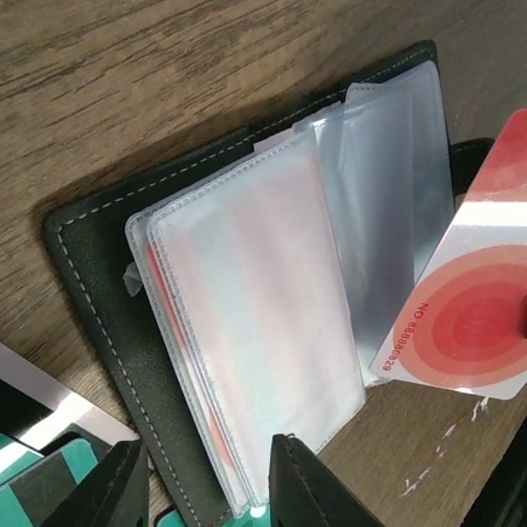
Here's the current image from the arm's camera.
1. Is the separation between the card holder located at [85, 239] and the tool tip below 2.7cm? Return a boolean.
False
